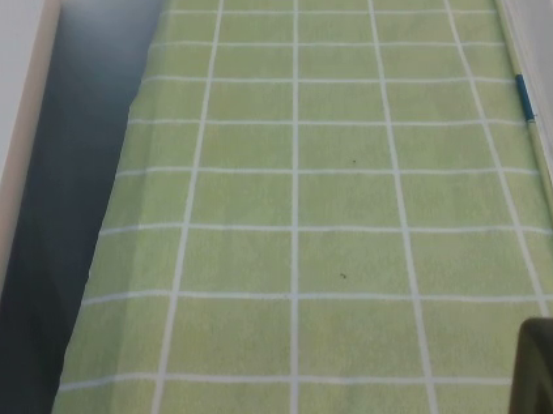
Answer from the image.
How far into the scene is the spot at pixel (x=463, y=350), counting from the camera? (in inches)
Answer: 12.0 inches
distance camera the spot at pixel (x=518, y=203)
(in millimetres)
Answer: 367 millimetres
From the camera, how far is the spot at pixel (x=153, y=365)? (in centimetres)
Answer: 30.4 centimetres
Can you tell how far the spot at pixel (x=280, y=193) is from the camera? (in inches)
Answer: 14.8 inches
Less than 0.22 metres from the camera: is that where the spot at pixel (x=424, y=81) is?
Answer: No
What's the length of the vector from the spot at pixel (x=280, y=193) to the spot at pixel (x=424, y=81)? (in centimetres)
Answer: 12.5 centimetres
